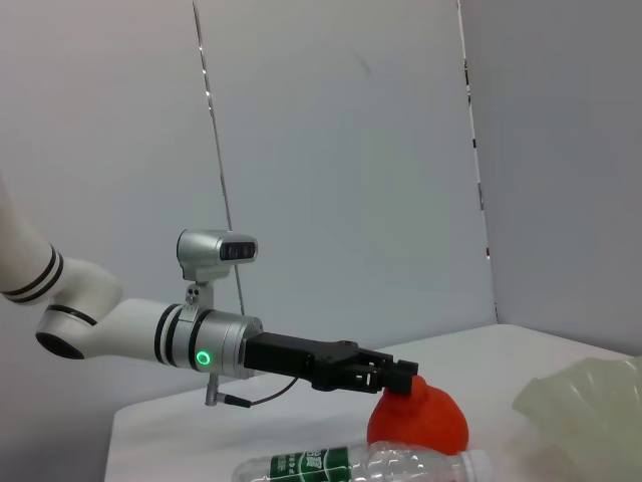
From where the picture was taken, the orange at (421, 423) is about nineteen inches away.
From the viewpoint of this photo, the surface at (398, 332) is thirty-seven inches away.
Measured from the camera, the surface at (350, 28) is thirty-five inches away.
Relative to the camera, the surface at (475, 335) sits at a depth of thirty-seven inches.
Relative to the camera, the surface at (520, 290) is deeper than the surface at (474, 420) by thirteen inches.
The camera depth at the surface at (197, 106) is thirty-three inches.
The camera is separated from the surface at (575, 259) by thirty-two inches.
